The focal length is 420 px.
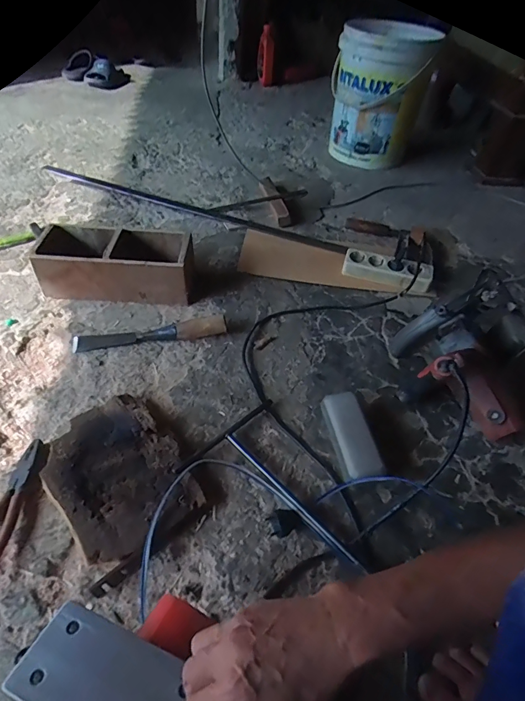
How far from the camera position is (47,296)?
34.13 inches

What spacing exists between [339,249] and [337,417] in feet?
1.67

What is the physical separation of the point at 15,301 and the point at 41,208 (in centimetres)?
39.7

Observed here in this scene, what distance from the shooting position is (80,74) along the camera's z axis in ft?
5.87

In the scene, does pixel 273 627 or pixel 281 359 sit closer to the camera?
pixel 273 627

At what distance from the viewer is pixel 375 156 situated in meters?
1.36

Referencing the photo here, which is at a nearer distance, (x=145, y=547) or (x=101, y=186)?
(x=145, y=547)

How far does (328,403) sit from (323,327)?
8.89 inches

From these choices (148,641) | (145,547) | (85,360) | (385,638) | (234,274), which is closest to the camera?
(385,638)

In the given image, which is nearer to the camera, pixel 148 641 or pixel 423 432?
pixel 148 641

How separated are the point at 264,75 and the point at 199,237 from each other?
50.86 inches

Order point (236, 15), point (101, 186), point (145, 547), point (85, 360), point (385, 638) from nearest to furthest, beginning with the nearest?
1. point (385, 638)
2. point (145, 547)
3. point (85, 360)
4. point (101, 186)
5. point (236, 15)

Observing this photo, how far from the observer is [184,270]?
2.652 feet

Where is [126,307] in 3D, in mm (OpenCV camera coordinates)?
(-278, -88, 855)

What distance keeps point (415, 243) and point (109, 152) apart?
1002mm

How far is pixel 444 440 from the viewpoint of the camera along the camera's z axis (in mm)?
690

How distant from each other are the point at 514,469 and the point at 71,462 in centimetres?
67.5

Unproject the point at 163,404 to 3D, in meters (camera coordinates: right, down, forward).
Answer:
(-0.166, 0.090, 0.702)

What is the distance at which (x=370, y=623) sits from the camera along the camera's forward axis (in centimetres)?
30.0

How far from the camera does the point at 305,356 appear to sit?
795 millimetres

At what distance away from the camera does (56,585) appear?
512 mm

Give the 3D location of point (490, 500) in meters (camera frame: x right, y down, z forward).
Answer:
(0.344, 0.226, 0.630)

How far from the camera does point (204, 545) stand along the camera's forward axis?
0.55 meters
